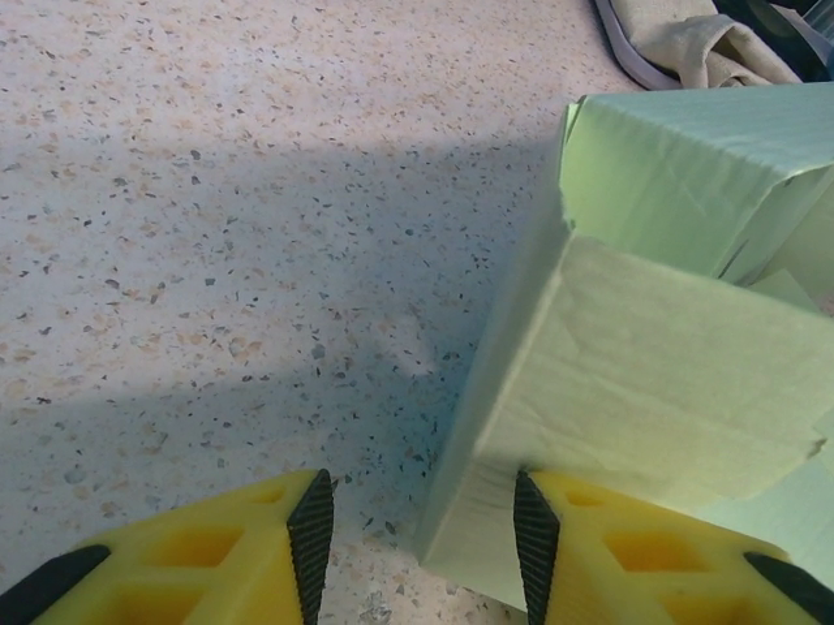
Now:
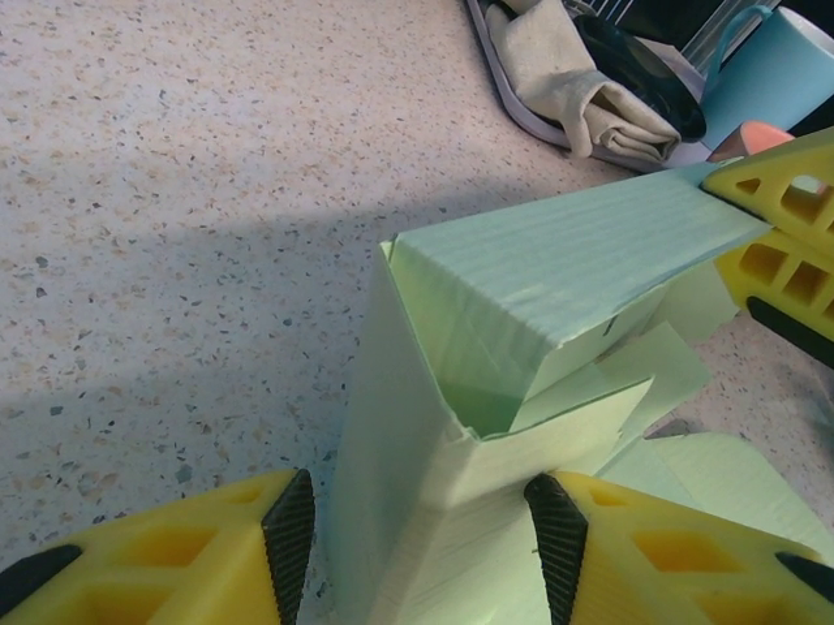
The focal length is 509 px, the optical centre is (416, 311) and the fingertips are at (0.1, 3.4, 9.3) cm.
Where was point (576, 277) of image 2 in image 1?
[780, 135]
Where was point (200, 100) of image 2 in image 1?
[327, 28]
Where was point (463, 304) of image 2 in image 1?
[665, 151]
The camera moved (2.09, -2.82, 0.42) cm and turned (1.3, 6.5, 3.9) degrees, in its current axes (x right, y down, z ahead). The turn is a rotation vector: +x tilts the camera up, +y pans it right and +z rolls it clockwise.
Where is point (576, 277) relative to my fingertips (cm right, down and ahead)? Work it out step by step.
Match in image 1: (780, 135)
Lens distortion: small
Corrected for the turn = (780, 135) rotated by (-1.3, -6.5, -3.9) degrees = (686, 139)
Shift in y = 139 − 277 = -138 px
Pixels from centre = 139 − 311 = -172 px
Depth = (focal length × move down − pixels from centre × move ahead) ÷ shift = (509 × (-2.82) − (-172) × 0.42) ÷ (-138) = (-1435.38 − (-72.24)) ÷ (-138) = -1363.14 ÷ (-138) = 9.9 cm
Right of the camera = (x − centre x) × depth ÷ focal length = (576 − 416) × 9.9 ÷ 509 = 3.1 cm
Down from the camera = (y − centre y) × depth ÷ focal length = (277 − 311) × 9.9 ÷ 509 = -0.7 cm
Offset = (right, down, depth) − fingertips = (3.1, -0.7, 9.9) − (0.1, 3.4, 9.3) = (3.0, -4.1, 0.6) cm
Between the fingers? no
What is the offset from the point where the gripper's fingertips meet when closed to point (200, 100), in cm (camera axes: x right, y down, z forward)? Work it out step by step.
Match in image 1: (327, 28)
Lens distortion: small
Corrected for the turn = (327, 28) rotated by (-1.3, -6.5, -3.9) degrees = (248, 44)
Shift in y = 44 − 100 = -56 px
Pixels from centre = 44 − 311 = -267 px
Depth = (focal length × move down − pixels from centre × move ahead) ÷ shift = (509 × (-2.82) − (-267) × 0.42) ÷ (-56) = (-1435.38 − (-112.14)) ÷ (-56) = -1323.24 ÷ (-56) = 23.6 cm
Right of the camera ≈ -10.2 cm
Down from the camera ≈ -9.9 cm
Offset = (right, down, depth) − fingertips = (-10.2, -9.9, 23.6) − (0.1, 3.4, 9.3) = (-10.3, -13.3, 14.3) cm
Between the fingers? no
